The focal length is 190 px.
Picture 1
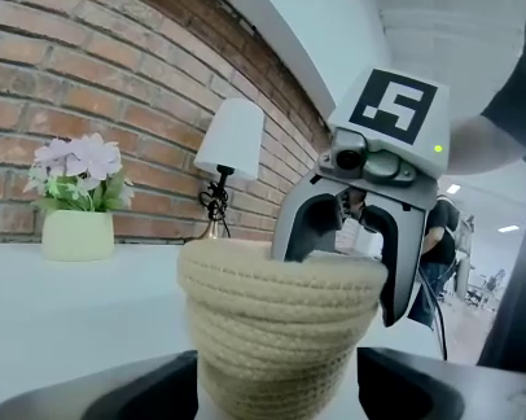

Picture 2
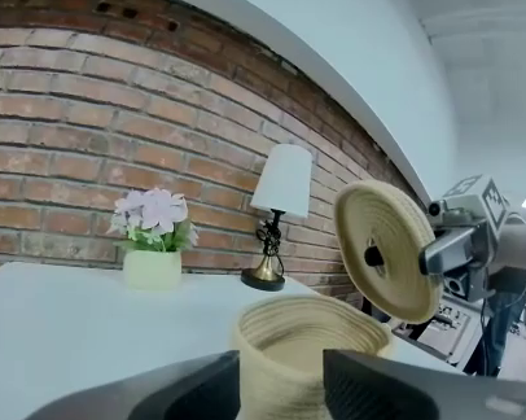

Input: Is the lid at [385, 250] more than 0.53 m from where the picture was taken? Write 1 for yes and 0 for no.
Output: 0
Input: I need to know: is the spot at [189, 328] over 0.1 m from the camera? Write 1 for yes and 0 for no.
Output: 1
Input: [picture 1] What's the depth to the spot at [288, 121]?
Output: About 0.813 m.
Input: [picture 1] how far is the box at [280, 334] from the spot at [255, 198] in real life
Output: About 0.684 m.
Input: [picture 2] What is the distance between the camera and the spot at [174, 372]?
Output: About 0.057 m.
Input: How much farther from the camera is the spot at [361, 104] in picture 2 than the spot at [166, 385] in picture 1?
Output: 0.602 m.
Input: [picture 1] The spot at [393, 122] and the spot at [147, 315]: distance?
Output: About 0.280 m.
